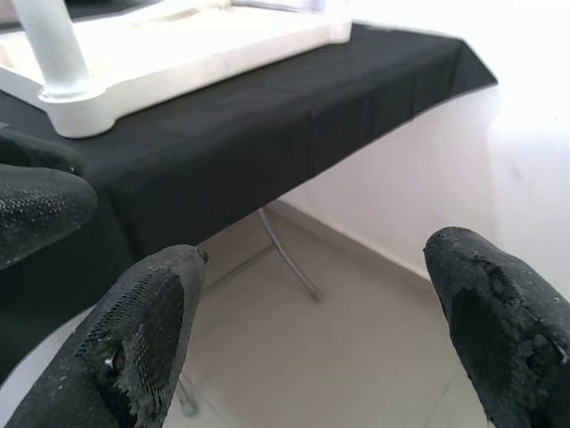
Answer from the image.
- greater camera distance (the surface at x=501, y=207, the black cloth @ x=266, y=115): The surface at x=501, y=207.
- distance from camera to the surface at x=353, y=373: 0.840 m.
- depth to the surface at x=158, y=257: 0.085 m.
- distance camera to the surface at x=236, y=72: 0.490 m.
